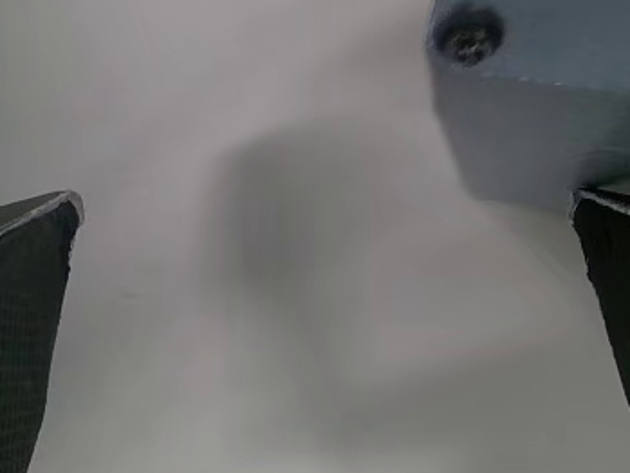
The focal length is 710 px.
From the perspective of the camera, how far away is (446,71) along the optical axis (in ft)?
0.269

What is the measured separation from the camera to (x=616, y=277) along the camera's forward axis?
93 mm

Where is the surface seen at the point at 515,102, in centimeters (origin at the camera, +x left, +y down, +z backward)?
(-2.4, -1.6, -8.5)

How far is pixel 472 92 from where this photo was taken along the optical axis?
0.086 metres

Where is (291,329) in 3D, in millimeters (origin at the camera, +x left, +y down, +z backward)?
(5, 18, -142)

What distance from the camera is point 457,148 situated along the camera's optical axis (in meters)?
0.109

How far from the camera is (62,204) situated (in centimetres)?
9.4

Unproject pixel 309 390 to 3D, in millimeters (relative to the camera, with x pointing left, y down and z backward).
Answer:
(1, 29, -138)

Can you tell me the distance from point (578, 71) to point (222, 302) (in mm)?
91

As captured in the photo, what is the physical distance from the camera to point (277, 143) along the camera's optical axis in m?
0.152

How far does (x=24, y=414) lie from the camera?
0.260 ft

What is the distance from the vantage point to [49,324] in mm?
89

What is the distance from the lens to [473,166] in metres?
0.113
